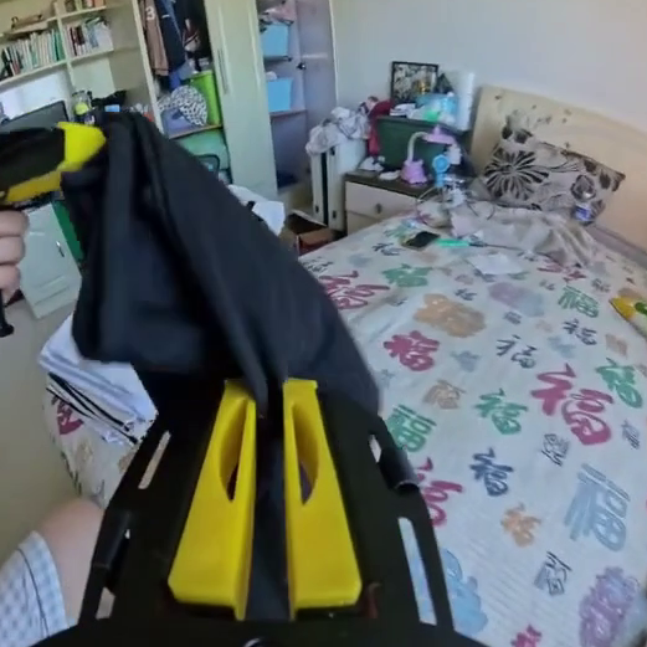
Query: How long would a straight line from the spot at pixel 97,483 to the spot at pixel 512,574 be (inches)? No need to be exact. Return JSON.
Result: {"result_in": 27}
Query: The spot at pixel 438,443 closer than the spot at pixel 375,180? Return JSON.
Result: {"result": true}
Query: I'd like the distance from the camera to the spot at pixel 512,574. Use inches. No need to be exact. Return JSON.
Result: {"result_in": 15}
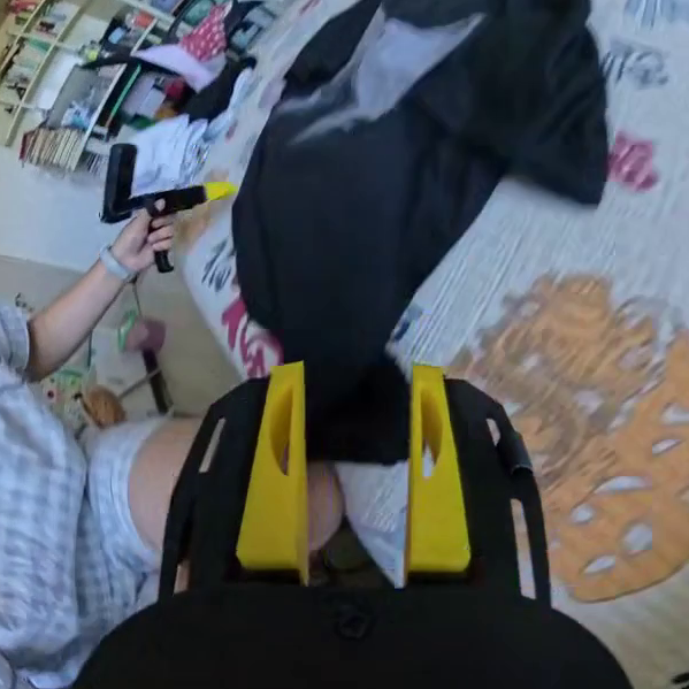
Query: How long would a straight line from the spot at pixel 125,265 to the spot at pixel 250,224 be (inches)? No need to be exact. Return JSON.
Result: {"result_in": 9}
Query: The spot at pixel 125,265 closer than the spot at pixel 491,158? Return JSON.
Result: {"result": false}
Query: I'd like the distance from the camera to the spot at pixel 315,109. Use inches. No need to be exact. Return JSON.
Result: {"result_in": 14}
